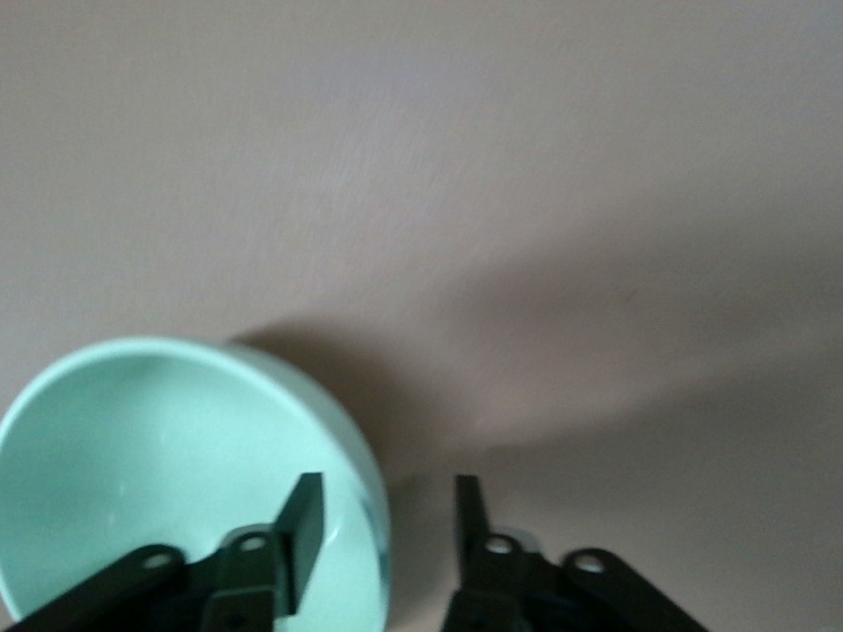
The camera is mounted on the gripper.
- Forward distance along the gripper's axis, fingertips to the green bowl at column 141, row 441 in mm? A rough figure will do.
= 32
- To point the jaws dead-on at the green bowl at column 141, row 441, how much should they move horizontally and vertically in the gripper's own frame in mm? A rough figure will do.
= 97 left, 9 up
